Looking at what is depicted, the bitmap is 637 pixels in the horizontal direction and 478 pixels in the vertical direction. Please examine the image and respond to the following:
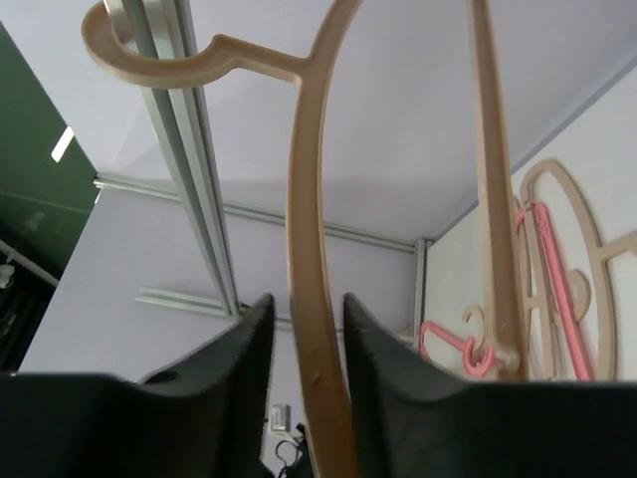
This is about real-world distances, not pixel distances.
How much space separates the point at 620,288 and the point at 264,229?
0.82m

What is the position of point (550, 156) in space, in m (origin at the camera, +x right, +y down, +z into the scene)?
(0.377, -0.139, 0.627)

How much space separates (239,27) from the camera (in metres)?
0.57

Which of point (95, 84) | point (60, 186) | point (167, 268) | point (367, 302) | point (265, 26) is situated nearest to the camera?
point (265, 26)

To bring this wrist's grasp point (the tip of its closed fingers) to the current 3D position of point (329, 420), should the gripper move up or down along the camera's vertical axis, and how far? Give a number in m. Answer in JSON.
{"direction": "down", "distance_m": 0.031}

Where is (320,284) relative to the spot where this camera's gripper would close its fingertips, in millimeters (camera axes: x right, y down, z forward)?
(5, -6, -21)

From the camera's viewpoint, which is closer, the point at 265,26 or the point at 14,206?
the point at 265,26

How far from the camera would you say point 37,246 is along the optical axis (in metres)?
2.48

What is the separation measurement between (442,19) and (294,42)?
213mm

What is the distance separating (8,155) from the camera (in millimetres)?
1729

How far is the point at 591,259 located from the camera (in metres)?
0.49

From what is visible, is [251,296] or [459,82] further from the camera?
[251,296]

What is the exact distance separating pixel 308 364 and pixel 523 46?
0.59 meters

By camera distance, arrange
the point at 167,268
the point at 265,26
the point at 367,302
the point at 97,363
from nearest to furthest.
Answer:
the point at 265,26, the point at 97,363, the point at 167,268, the point at 367,302

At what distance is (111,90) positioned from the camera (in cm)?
74.1

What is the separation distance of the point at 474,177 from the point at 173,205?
0.77 m

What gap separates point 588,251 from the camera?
499mm

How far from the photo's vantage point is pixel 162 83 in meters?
0.20

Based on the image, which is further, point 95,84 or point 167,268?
point 167,268

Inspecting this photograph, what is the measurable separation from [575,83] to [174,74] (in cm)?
60.2

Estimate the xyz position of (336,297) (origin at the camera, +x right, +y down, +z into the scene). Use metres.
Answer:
(0.050, 0.149, 1.058)

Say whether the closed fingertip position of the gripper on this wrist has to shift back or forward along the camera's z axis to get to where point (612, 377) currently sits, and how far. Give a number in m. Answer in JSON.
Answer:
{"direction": "forward", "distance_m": 0.282}

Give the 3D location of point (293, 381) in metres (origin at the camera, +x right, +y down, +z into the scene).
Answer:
(-0.061, 0.337, 0.942)

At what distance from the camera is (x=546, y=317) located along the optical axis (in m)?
0.54

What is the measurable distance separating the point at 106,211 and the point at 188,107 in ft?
3.05

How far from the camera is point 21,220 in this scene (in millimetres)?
2227

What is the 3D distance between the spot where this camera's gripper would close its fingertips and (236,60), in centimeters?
13.8
